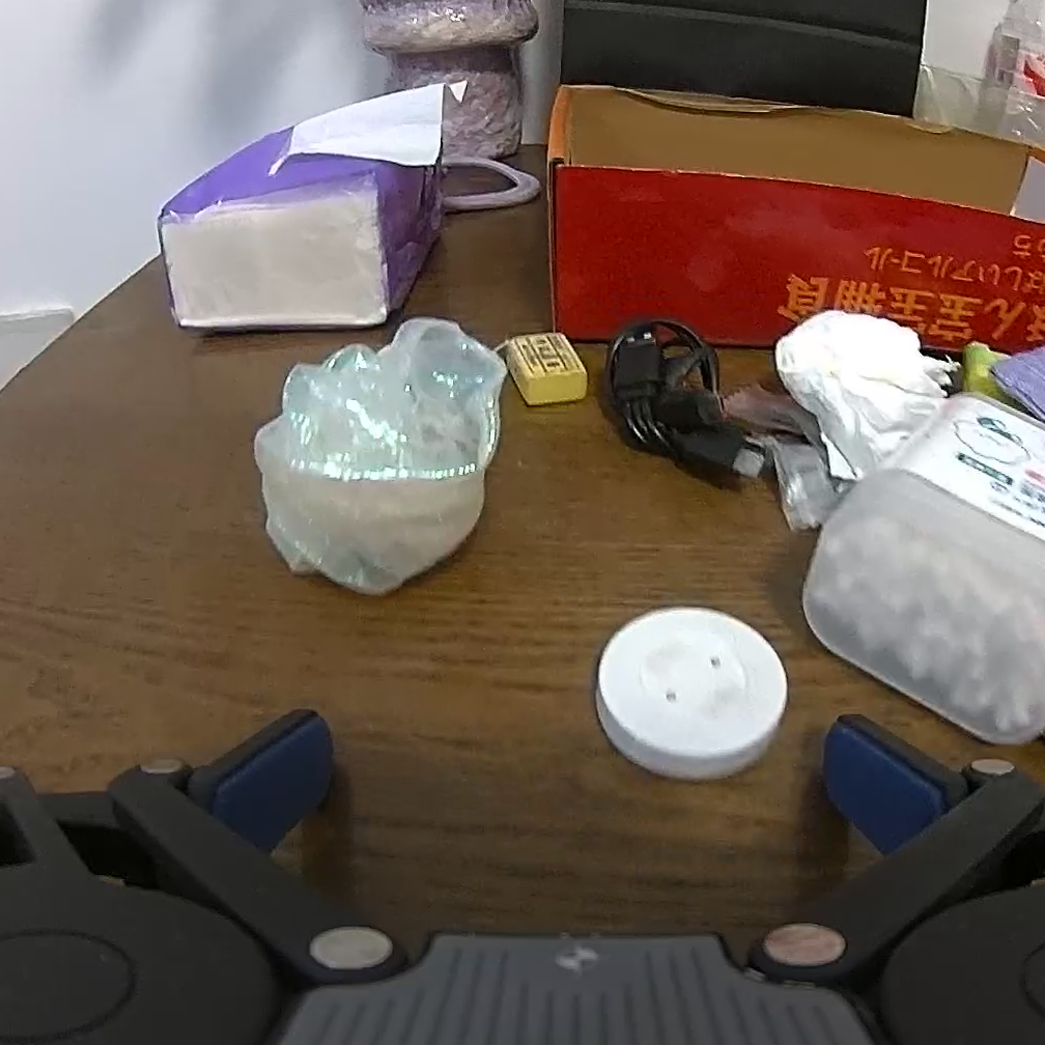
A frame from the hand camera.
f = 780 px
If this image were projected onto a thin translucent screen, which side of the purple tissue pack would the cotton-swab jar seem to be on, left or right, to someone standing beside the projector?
Right
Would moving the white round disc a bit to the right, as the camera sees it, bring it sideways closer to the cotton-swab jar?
Yes
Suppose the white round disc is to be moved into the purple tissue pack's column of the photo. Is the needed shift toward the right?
No
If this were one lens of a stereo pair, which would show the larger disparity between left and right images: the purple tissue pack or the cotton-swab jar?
The cotton-swab jar
